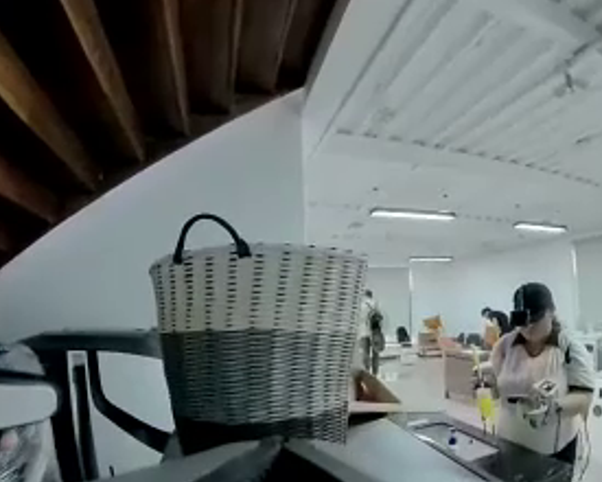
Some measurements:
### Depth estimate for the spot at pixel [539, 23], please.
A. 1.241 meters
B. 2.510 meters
A. 1.241 meters

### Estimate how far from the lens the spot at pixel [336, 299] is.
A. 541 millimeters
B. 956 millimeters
A. 541 millimeters

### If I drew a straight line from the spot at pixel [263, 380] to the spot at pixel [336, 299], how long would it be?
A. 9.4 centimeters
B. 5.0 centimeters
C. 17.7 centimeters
C. 17.7 centimeters

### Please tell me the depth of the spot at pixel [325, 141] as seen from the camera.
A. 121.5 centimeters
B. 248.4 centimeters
B. 248.4 centimeters

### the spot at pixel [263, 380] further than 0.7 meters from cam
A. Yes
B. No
B. No

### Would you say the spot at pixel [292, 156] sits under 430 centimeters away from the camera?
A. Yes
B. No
A. Yes

